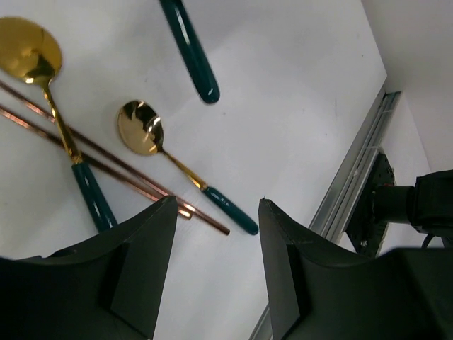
After a pan to centre the teal handle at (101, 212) that stops halfway, on which side of centre does the teal handle remain, right or left?
[a] right
[b] left
b
Cutting the print down the middle and keeping only the left piece, would you still have most of the teal handle?
[a] no
[b] yes
b
